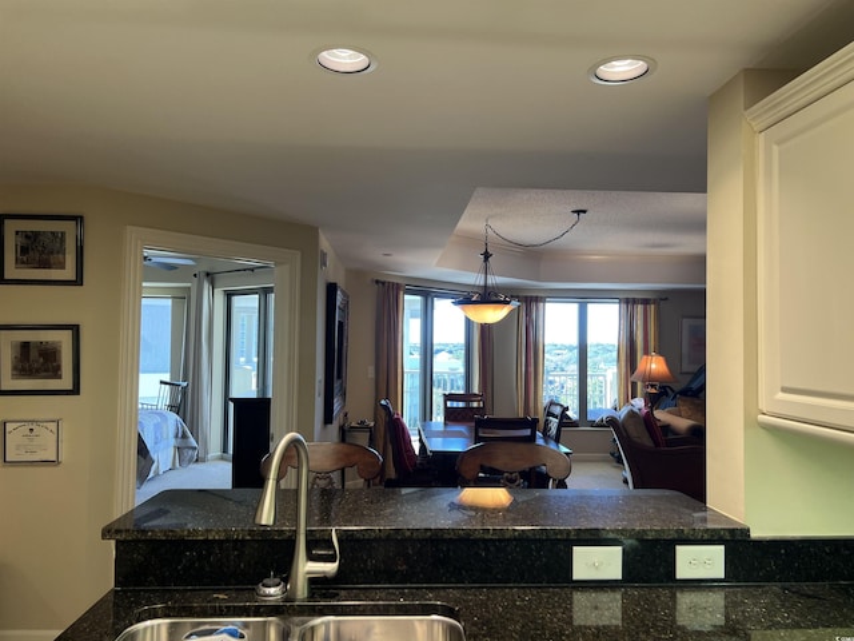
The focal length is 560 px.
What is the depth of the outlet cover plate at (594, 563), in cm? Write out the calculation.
Opposite edges: (571, 563), (623, 563)
Real size ~ 13.2 cm
Size in pixels = 623 - 571 = 52 px
Distance from the camera = focal length * real size / size in pixels = 560 * 13.2 / 52 = 142.2 cm
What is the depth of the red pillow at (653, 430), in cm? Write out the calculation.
Opposite edges: (644, 409), (661, 447)
Real size ~ 31.2 cm
Size in pixels = sqrt((661 - 644)**2 + (447 - 409)**2) = 42 px
Distance from the camera = focal length * real size / size in pixels = 560 * 31.2 / 42 = 416.0 cm
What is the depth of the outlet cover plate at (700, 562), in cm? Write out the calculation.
Opposite edges: (674, 562), (725, 562)
Real size ~ 13.0 cm
Size in pixels = 725 - 674 = 51 px
Distance from the camera = focal length * real size / size in pixels = 560 * 13.0 / 51 = 142.7 cm
